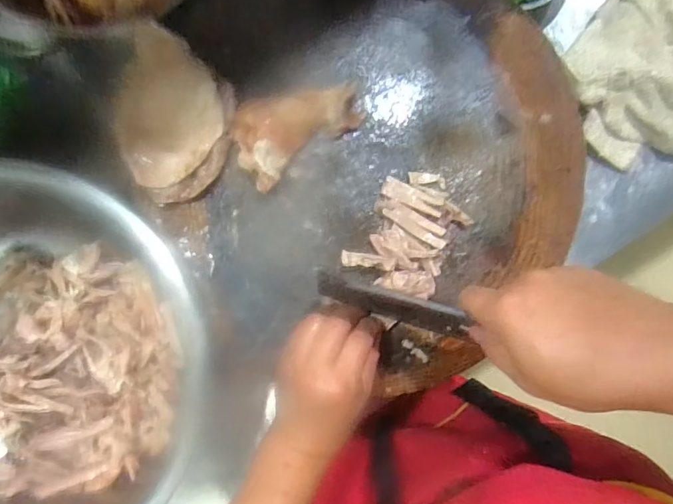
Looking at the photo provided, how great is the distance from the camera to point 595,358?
0.852ft

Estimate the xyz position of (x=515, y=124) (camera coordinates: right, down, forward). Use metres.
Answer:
(0.164, -0.115, 0.457)

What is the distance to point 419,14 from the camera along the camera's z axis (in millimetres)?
462

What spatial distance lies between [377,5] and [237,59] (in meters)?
0.137

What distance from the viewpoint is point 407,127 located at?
0.448m

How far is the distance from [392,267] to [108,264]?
1.009 ft

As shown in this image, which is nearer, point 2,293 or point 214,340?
point 214,340

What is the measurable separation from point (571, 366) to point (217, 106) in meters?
0.357

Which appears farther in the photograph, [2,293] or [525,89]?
[2,293]

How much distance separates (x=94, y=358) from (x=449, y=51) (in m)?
0.450

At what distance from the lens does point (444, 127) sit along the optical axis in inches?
17.74

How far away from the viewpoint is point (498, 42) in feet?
1.522

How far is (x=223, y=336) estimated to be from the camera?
0.452 metres

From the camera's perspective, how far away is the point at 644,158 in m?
0.540

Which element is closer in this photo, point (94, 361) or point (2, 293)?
point (94, 361)

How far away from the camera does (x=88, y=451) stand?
0.479 meters

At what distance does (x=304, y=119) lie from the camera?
1.472ft

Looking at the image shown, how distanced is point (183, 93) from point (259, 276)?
18.0 cm

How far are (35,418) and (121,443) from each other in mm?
91

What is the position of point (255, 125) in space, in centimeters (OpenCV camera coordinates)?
(-7.4, -11.3, 44.4)

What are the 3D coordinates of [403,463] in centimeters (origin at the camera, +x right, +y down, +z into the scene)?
(6.8, 21.5, 46.7)
